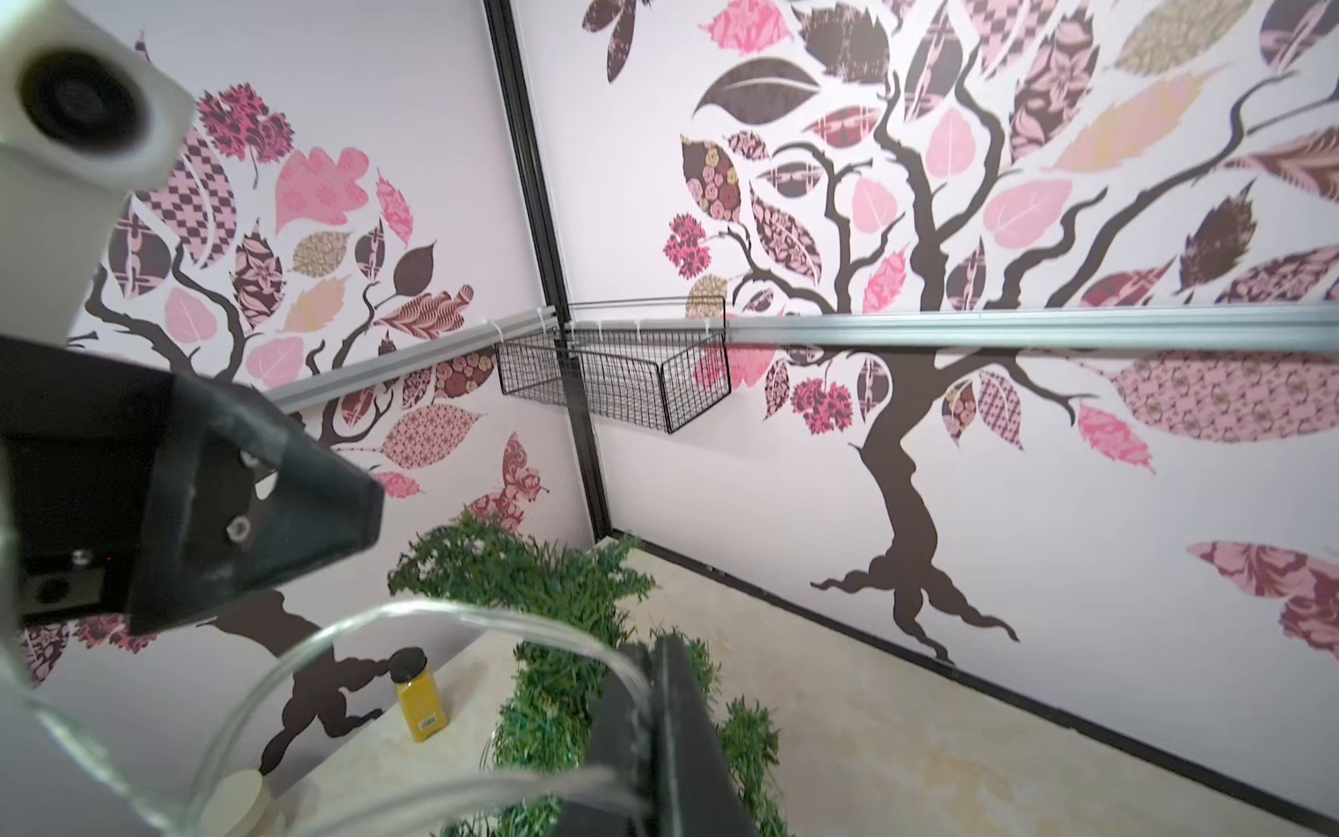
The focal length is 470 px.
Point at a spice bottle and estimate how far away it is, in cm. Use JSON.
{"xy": [411, 675], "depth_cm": 60.7}
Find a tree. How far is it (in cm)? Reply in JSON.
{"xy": [760, 91], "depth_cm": 55.8}
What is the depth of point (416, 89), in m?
0.686
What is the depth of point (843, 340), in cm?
57.6
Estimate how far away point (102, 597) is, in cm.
12.4
